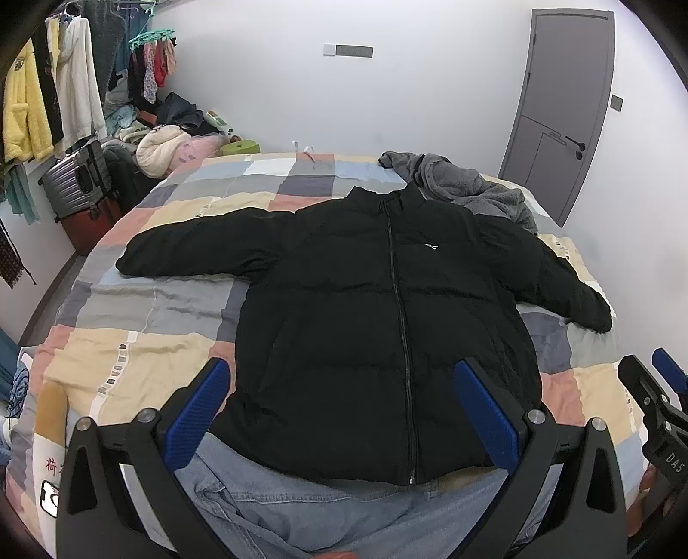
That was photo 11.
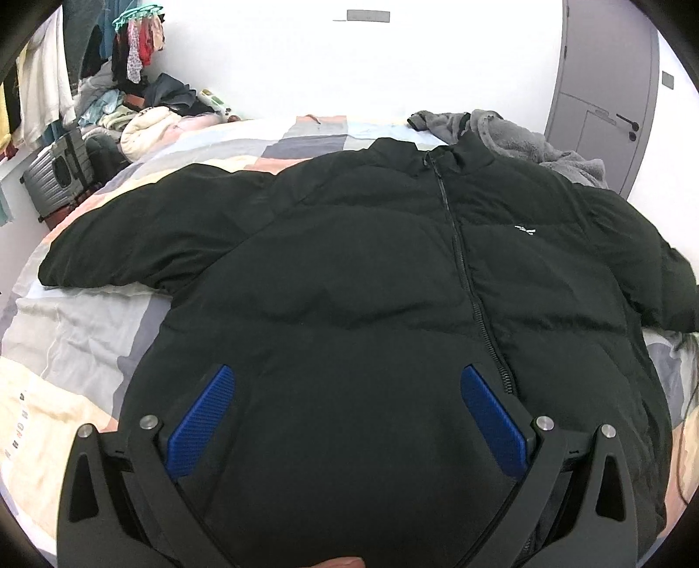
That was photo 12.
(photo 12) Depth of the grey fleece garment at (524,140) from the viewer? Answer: 44 cm
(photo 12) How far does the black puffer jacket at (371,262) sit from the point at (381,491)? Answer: 17 cm
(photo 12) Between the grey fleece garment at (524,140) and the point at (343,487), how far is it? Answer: 67 cm
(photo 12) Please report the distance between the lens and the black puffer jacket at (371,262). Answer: 22 cm
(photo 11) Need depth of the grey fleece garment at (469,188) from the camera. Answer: 74 cm
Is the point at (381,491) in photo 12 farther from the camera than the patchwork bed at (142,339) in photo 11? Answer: nope
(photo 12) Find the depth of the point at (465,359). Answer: 16 cm
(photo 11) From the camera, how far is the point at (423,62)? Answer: 129 cm
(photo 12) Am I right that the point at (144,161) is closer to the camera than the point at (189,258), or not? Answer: nope
